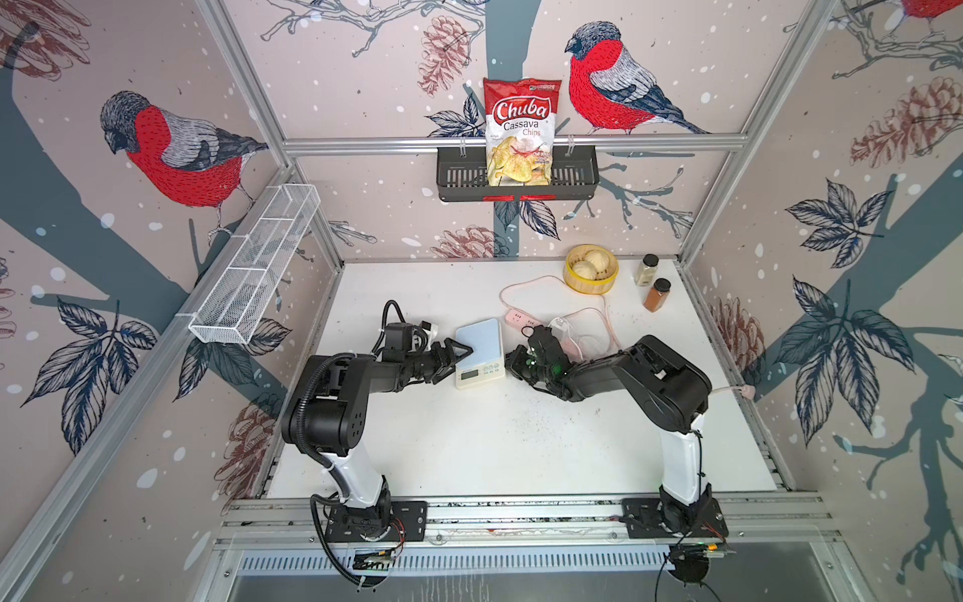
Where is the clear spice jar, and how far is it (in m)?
(644, 277), 1.123 m
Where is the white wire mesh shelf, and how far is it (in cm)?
(243, 290), 74.5 cm
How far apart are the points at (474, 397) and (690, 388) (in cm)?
51.5
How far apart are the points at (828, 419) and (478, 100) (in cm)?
104.7
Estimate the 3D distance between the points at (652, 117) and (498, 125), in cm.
40.1
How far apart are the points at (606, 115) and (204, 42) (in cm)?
90.2
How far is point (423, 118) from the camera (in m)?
0.930
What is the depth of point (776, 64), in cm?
82.2
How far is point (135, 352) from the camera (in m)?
0.580
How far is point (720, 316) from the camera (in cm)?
109.3
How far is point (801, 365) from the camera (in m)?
0.816
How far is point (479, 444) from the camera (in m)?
0.847
